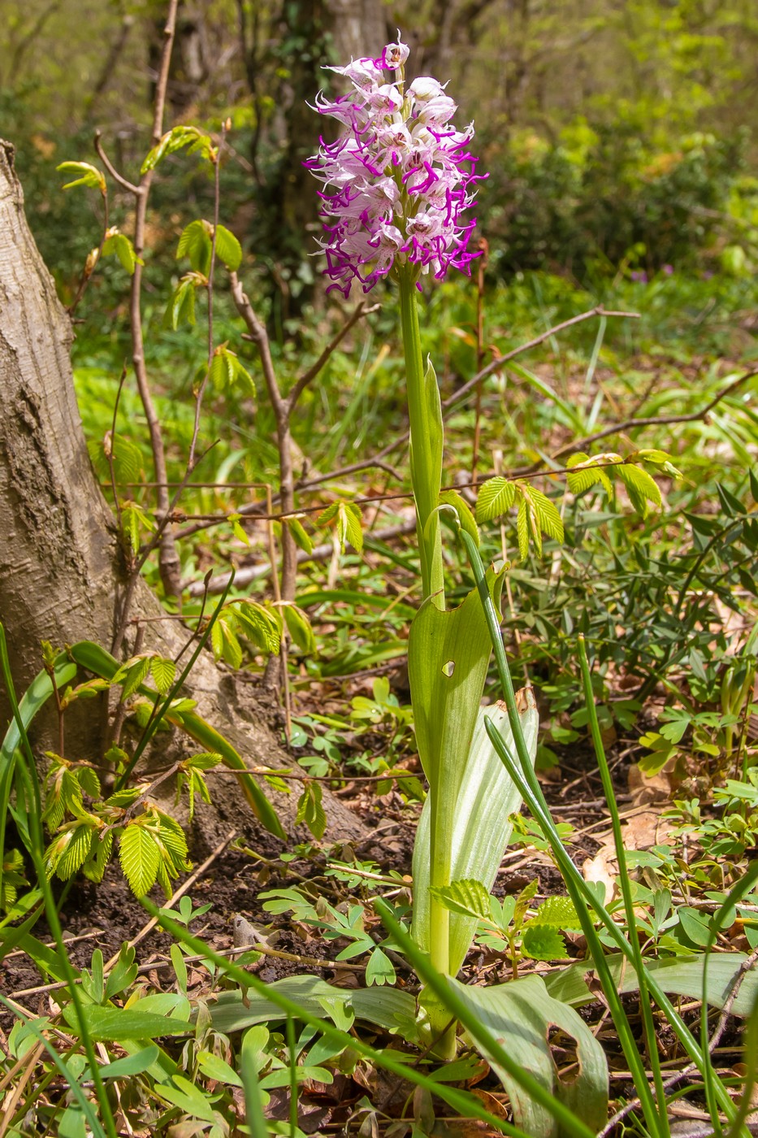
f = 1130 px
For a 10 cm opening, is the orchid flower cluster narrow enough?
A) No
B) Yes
B)
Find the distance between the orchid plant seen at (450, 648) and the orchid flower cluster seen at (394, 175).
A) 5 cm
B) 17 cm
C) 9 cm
B)
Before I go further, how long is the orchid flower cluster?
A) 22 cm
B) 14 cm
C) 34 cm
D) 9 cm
D)
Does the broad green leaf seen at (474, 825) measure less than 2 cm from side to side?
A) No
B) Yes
A)
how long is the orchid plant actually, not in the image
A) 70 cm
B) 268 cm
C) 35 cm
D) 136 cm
C)
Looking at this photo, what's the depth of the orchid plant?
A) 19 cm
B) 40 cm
B)
